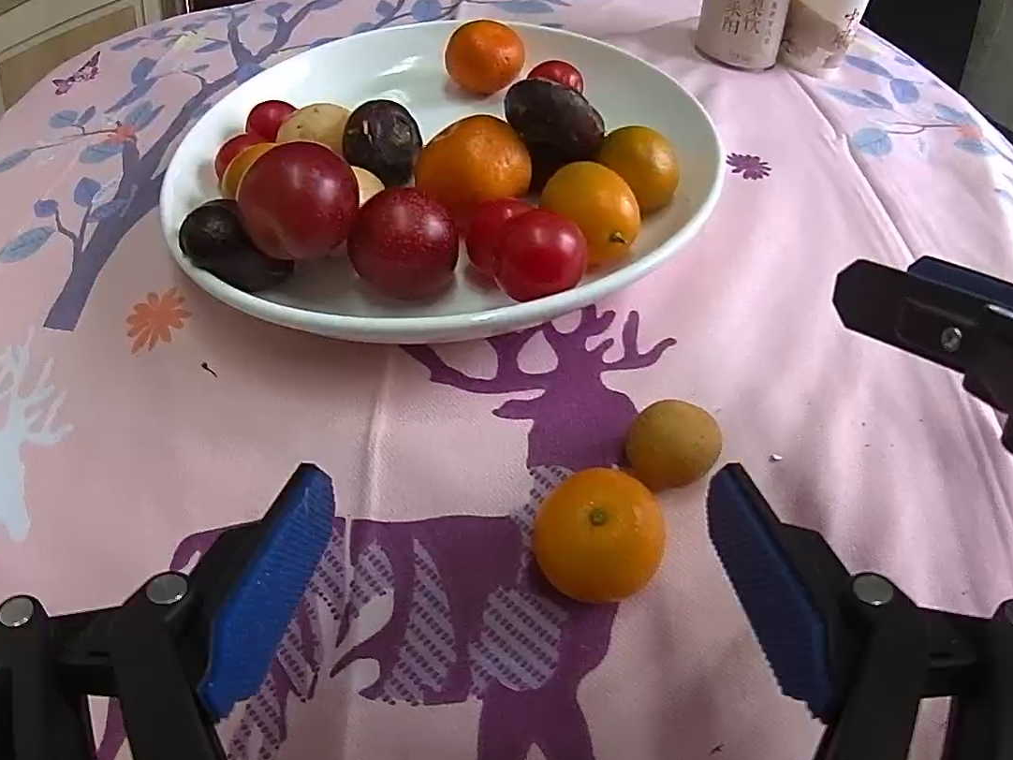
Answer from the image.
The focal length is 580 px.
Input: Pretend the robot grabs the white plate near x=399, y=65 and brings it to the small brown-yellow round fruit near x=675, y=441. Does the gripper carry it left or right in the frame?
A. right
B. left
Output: A.
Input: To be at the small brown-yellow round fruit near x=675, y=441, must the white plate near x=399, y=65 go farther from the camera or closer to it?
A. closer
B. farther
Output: A.
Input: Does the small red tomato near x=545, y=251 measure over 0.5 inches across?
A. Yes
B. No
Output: A.
